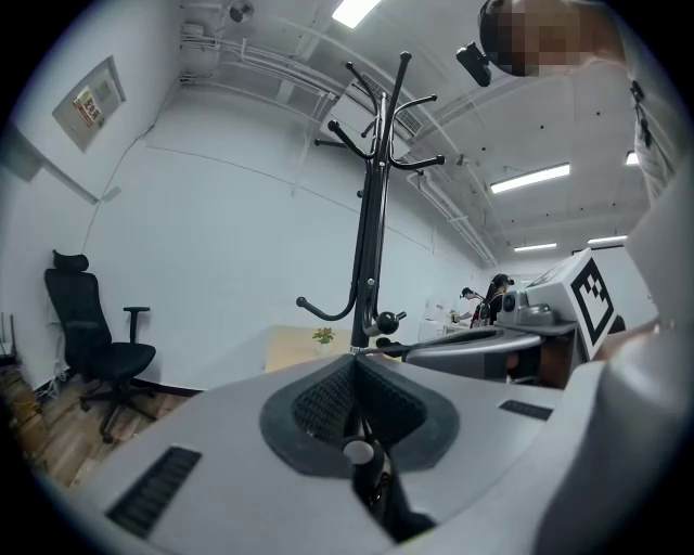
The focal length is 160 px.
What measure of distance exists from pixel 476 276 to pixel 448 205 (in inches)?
130.98

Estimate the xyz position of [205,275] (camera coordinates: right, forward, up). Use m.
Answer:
(-1.135, 1.031, -0.004)

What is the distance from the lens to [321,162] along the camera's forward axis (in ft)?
5.378

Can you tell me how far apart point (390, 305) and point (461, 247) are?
3.053 metres

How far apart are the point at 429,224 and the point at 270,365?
10.480 ft

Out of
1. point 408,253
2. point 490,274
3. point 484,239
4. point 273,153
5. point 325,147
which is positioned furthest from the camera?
point 490,274

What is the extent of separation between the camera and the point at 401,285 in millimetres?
2264

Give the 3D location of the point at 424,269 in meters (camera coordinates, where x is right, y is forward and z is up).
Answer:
(1.240, 2.627, 0.103)

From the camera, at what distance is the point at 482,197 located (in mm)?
2839

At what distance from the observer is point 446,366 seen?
0.327 ft

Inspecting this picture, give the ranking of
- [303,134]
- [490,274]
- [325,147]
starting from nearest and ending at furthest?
1. [303,134]
2. [325,147]
3. [490,274]

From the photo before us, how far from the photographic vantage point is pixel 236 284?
117.1 cm

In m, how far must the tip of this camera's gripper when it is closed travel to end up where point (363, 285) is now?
0.162

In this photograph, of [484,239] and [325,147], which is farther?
[484,239]

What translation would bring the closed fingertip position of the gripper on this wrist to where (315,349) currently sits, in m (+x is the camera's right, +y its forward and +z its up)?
(-0.215, 0.774, -0.375)

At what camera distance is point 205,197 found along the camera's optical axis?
1.020 metres

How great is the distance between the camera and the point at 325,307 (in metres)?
1.604

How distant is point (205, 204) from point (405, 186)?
2728mm

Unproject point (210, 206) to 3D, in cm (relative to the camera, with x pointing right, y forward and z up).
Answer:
(-115.8, 105.1, 57.2)

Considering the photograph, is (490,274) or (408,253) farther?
(490,274)

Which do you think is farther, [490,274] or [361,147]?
[490,274]

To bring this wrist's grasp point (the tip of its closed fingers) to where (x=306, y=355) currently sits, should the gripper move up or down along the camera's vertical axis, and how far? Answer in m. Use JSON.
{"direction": "down", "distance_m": 0.357}

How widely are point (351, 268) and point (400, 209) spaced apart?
4.358 feet

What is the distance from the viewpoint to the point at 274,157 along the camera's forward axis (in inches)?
53.16

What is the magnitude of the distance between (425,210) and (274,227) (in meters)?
2.654

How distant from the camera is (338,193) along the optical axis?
1754mm

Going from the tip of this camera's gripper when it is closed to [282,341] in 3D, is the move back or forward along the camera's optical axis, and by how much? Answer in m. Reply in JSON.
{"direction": "forward", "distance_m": 0.810}
